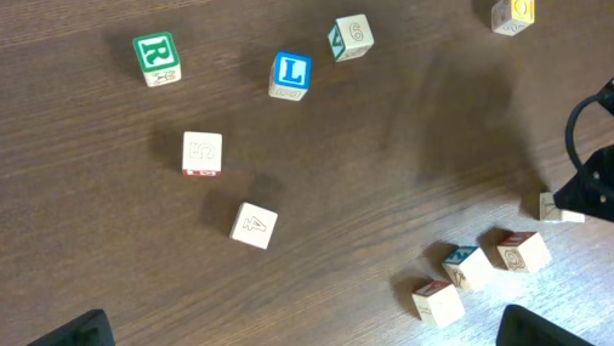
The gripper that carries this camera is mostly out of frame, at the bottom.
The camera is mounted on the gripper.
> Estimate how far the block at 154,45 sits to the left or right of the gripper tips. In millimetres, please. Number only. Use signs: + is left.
124
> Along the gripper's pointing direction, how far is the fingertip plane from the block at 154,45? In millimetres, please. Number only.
264
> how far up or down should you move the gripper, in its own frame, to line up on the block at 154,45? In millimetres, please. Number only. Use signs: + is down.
-38
